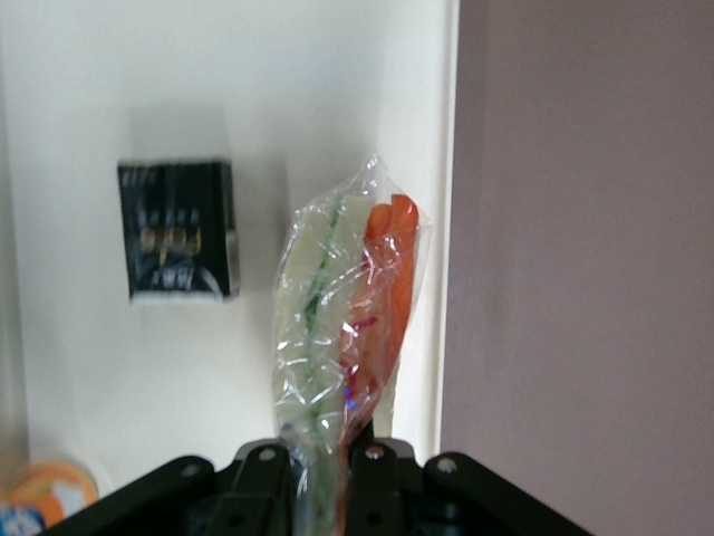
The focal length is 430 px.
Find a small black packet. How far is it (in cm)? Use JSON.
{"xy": [180, 231], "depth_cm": 21.4}
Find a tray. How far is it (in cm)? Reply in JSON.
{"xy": [135, 146], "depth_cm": 23.9}
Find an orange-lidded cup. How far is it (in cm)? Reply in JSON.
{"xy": [45, 496], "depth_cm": 23.5}
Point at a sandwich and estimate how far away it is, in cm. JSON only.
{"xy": [340, 318], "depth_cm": 13.4}
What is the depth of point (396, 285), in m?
0.14
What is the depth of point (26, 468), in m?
0.26
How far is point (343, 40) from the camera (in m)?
0.23
